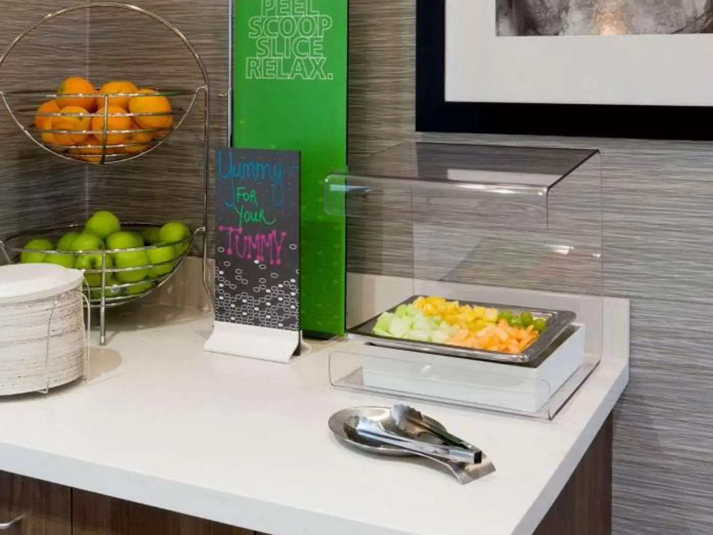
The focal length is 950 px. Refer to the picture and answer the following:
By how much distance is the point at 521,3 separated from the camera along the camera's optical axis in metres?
1.58

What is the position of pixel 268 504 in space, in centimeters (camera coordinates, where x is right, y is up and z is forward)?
(-10, -26, 110)

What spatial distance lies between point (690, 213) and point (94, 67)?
128 centimetres

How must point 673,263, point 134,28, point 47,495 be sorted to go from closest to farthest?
point 47,495, point 673,263, point 134,28

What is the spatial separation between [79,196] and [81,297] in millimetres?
631

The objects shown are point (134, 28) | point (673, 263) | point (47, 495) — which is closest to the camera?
point (47, 495)

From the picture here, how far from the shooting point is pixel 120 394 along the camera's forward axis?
146cm

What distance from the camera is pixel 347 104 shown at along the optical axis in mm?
1722

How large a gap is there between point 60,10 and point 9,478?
1.00 meters

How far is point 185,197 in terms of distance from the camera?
1.99m

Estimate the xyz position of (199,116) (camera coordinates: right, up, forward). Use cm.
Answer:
(-33, 32, 195)

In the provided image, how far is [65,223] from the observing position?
6.68 feet

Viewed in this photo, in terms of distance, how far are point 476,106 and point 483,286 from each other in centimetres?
32

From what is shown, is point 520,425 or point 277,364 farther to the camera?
point 277,364

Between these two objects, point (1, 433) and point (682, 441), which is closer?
point (1, 433)

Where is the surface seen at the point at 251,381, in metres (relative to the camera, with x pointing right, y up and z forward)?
(-0.17, -0.18, 1.53)

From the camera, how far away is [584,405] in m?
1.39

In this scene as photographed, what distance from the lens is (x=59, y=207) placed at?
6.60 ft

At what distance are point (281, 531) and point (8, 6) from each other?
4.06ft

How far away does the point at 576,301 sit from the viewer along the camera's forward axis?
1.62m

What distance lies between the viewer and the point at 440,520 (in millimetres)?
1037

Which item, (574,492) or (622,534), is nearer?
(574,492)

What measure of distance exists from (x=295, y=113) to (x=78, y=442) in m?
0.74
